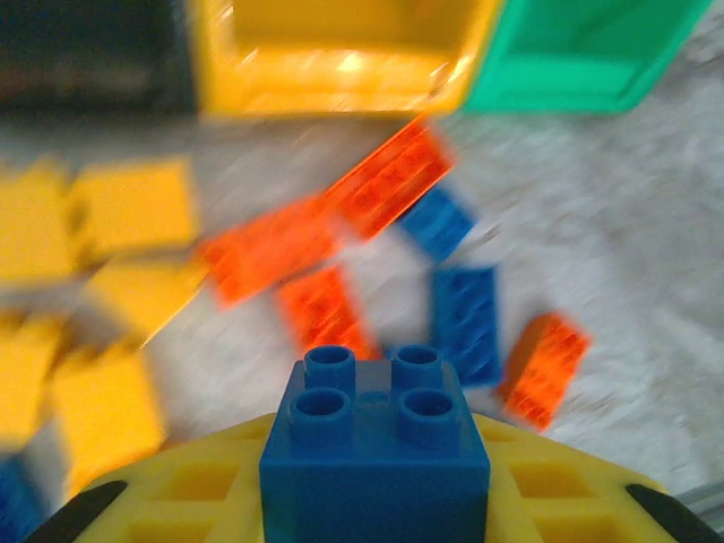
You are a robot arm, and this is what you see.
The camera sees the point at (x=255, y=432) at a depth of 3.2 inches.
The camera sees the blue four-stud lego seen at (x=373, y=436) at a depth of 2.7 inches.
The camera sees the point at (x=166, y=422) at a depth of 8.0 inches.
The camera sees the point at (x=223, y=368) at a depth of 8.3 inches.
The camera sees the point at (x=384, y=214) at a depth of 8.5 inches.
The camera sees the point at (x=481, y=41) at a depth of 7.6 inches.
